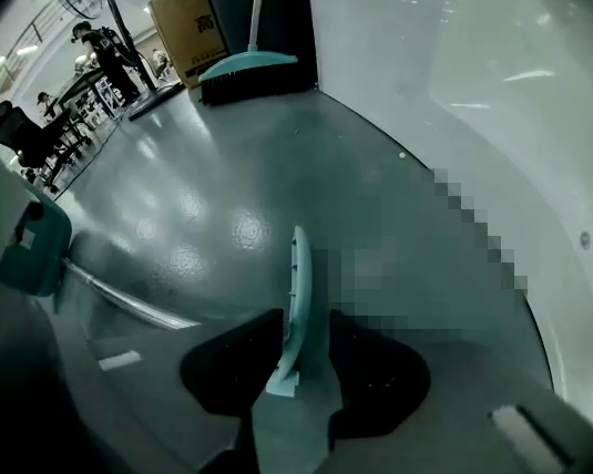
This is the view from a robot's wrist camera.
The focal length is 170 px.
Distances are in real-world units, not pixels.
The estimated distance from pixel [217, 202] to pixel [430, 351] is 26 cm.
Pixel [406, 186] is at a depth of 16 cm.
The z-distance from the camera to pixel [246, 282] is 14 cm.
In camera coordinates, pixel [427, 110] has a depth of 13 cm.
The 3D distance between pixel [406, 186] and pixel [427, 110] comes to 10 cm.
